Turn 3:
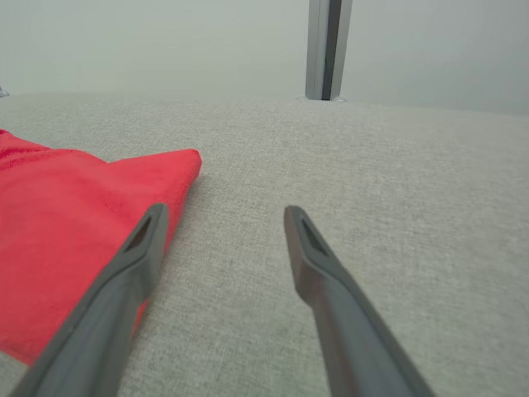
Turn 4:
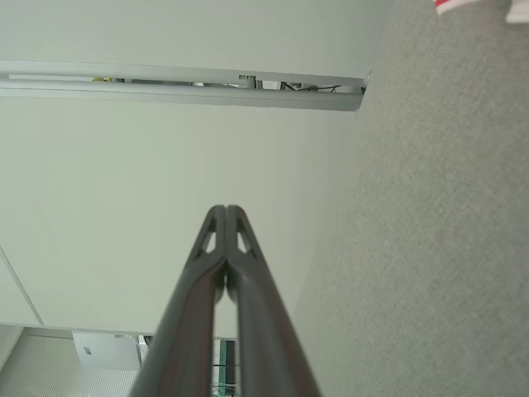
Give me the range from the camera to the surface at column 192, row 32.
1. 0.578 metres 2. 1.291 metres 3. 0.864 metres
1
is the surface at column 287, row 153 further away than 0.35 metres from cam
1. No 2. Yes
2
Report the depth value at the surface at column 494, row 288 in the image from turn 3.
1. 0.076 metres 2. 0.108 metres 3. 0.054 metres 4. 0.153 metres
4
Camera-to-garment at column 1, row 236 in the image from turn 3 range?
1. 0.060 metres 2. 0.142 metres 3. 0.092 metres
2
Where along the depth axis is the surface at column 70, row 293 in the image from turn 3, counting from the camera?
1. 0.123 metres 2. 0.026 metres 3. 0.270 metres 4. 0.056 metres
1
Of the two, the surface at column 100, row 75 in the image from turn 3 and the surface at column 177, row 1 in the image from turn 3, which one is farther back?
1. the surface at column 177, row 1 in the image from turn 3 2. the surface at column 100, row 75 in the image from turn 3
2
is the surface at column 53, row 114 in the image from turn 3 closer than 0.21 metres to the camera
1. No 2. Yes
1
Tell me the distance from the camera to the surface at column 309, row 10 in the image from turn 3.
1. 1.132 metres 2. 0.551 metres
2
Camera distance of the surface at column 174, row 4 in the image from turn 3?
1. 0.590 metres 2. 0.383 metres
1
